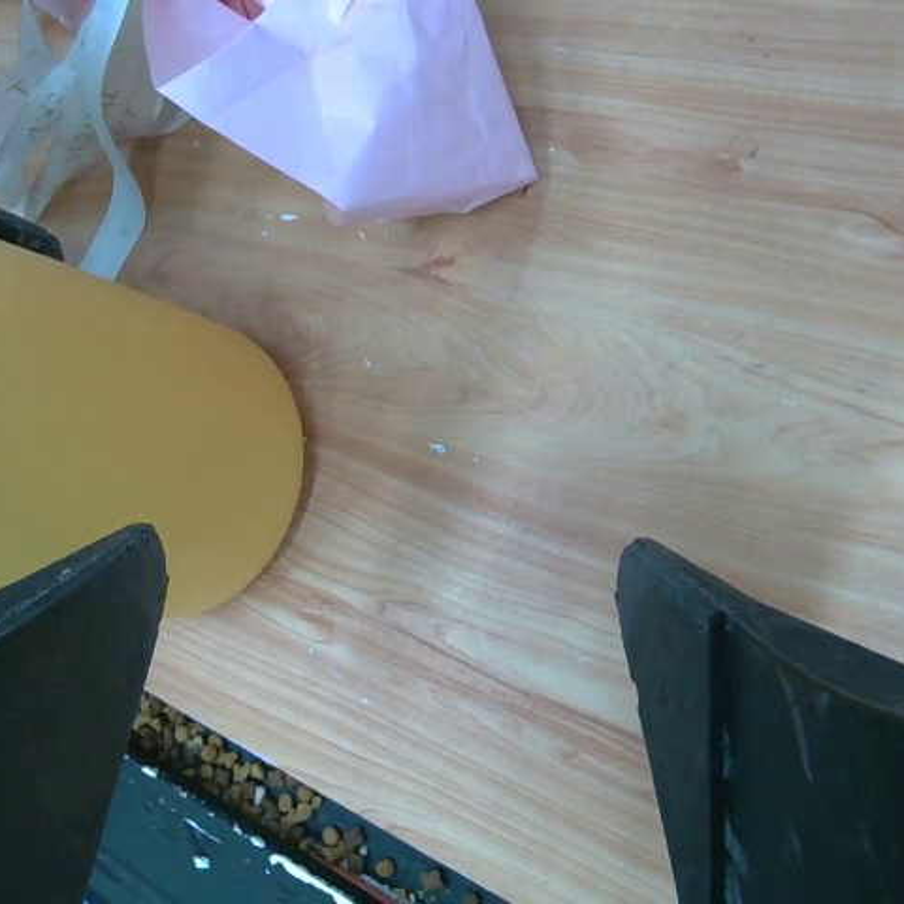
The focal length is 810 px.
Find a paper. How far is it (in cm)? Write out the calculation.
Location: (347, 85)
Edges: (185, 111), (513, 111)
Size in the image = 513 - 185 = 328 px
True size ~ 11.2 cm
Depth = focal length * true size / size in the image = 810 * 11.2 / 328 = 27.7 cm
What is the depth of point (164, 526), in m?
0.258
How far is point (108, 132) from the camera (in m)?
0.364
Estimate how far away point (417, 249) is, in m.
0.320
